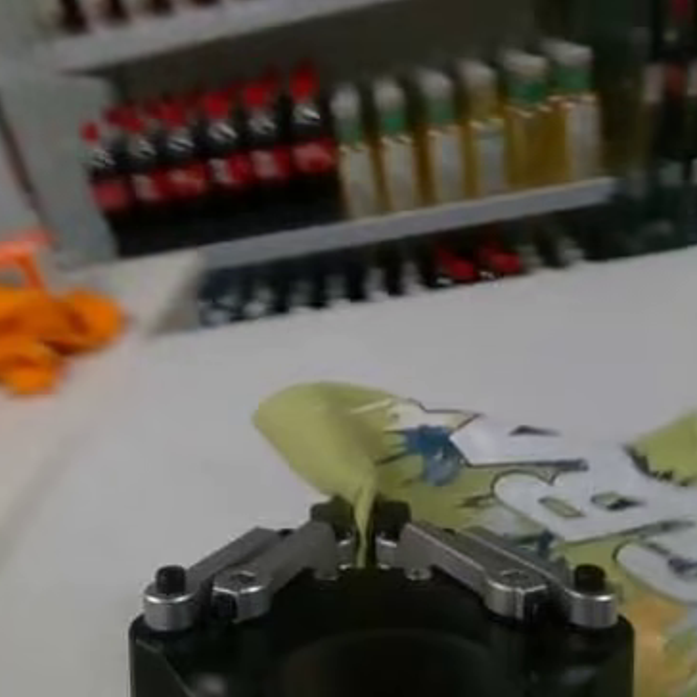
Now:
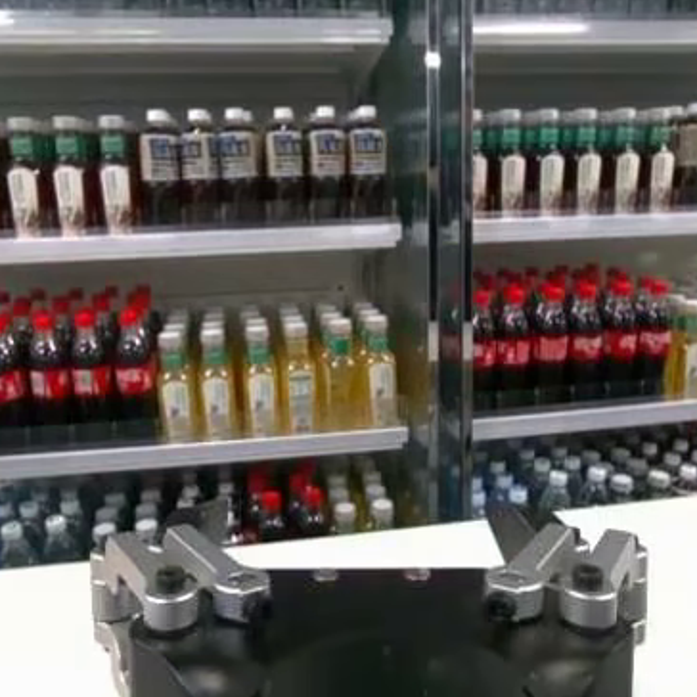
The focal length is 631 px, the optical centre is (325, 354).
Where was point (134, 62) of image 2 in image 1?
out of view
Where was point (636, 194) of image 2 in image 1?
out of view
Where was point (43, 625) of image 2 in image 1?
[299, 360]
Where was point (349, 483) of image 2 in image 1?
[539, 250]
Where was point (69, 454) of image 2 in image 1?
[259, 240]
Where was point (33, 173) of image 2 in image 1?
out of view
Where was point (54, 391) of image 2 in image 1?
[237, 178]
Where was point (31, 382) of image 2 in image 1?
[215, 171]
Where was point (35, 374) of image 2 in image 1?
[217, 162]
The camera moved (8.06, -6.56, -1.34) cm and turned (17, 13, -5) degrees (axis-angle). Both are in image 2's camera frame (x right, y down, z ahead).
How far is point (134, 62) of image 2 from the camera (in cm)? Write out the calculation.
In image 1: out of view, so can't triangulate
Depth ≈ 117.9 cm
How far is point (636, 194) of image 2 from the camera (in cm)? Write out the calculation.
In image 1: out of view, so can't triangulate
Depth ≈ 118.1 cm
